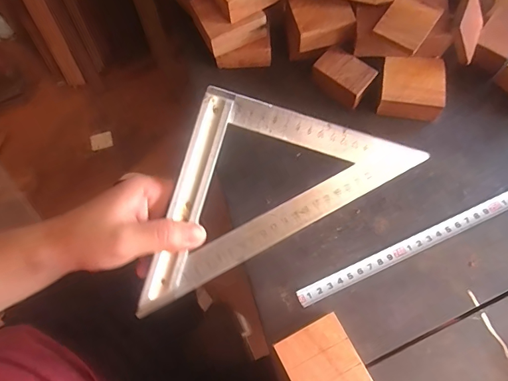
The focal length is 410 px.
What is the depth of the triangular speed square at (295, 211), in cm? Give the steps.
Opposite edges: (214, 85), (141, 317)
Actual span ≈ 19.8 cm
Span in pixels = sqrt((214 - 141)^2 + (317 - 85)^2) = 243 px
Depth = focal length * actual span / span in pixels = 410 * 19.8 / 243 = 33.4 cm
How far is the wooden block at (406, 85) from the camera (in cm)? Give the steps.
Opposite edges: (380, 89), (446, 89)
Actual span ≈ 6.5 cm
Span in pixels = 446 - 380 = 66 px
Depth = focal length * actual span / span in pixels = 410 * 6.5 / 66 = 40.4 cm
